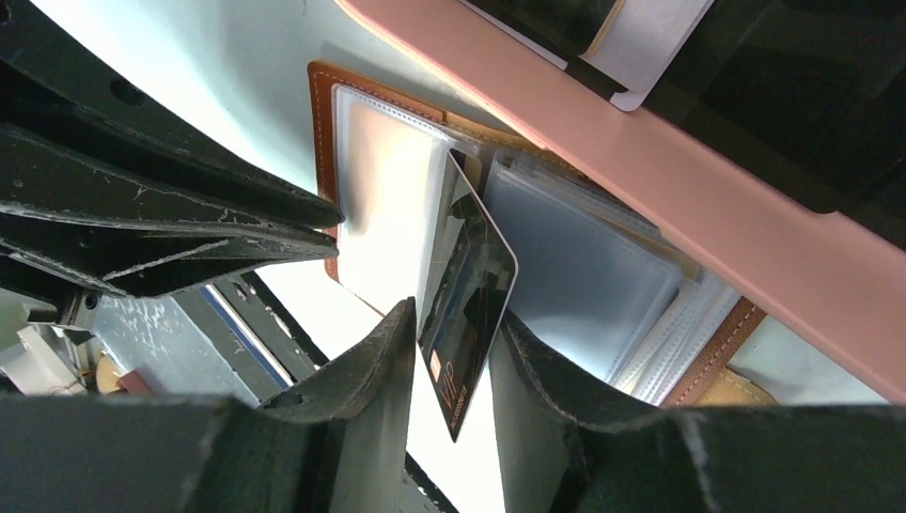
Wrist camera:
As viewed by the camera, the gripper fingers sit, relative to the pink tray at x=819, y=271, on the left.
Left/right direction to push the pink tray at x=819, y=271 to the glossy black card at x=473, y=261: left.
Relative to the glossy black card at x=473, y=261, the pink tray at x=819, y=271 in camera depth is closer.
